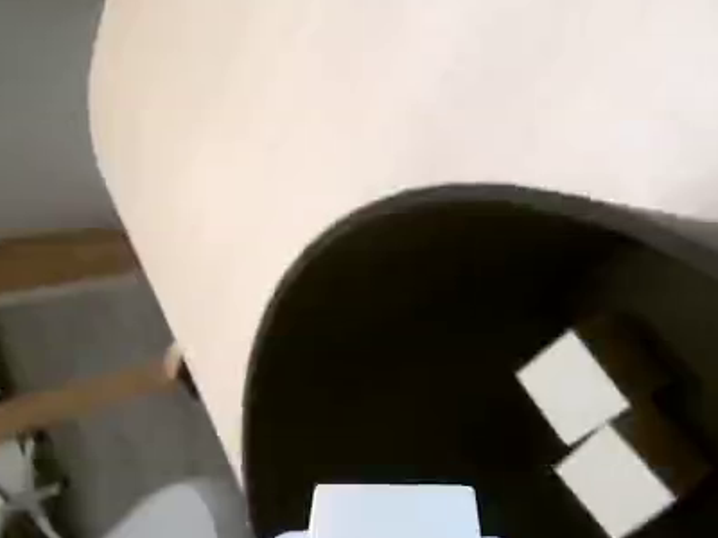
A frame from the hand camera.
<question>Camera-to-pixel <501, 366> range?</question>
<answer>The camera sees pixel <501, 366> at a depth of 7.7 inches.</answer>
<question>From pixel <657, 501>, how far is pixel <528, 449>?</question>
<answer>The actual distance between pixel <657, 501> and pixel <528, 449> is close to 1.8 inches.</answer>
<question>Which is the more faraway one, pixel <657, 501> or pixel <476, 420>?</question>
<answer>Of pixel <657, 501> and pixel <476, 420>, the one sitting further away is pixel <476, 420>.</answer>
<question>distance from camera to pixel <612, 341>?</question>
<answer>The camera sees pixel <612, 341> at a depth of 6.7 inches.</answer>
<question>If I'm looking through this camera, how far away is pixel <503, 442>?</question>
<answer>Pixel <503, 442> appears at a camera distance of 7.8 inches.</answer>
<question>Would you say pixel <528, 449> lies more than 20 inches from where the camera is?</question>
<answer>no</answer>
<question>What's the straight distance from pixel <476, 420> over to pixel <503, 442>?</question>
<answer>Measured in 3D, the distance from pixel <476, 420> to pixel <503, 442> is 0.5 inches.</answer>
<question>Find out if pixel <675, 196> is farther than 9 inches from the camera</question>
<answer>no</answer>
